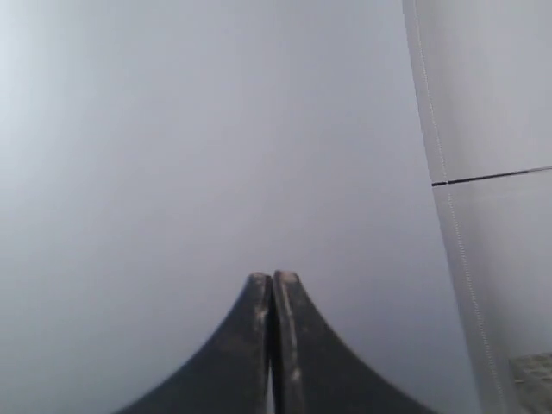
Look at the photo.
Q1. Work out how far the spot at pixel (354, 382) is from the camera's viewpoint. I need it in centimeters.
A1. 6.7 centimeters

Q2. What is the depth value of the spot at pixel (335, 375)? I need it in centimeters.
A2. 6.9 centimeters

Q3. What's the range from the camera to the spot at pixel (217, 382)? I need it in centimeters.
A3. 6.7 centimeters

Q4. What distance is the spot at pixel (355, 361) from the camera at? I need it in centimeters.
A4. 7.3 centimeters

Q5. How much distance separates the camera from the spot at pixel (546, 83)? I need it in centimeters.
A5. 58.6 centimeters

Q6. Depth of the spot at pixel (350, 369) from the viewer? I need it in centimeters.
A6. 7.2 centimeters

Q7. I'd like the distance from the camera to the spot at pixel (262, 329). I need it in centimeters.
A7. 8.6 centimeters

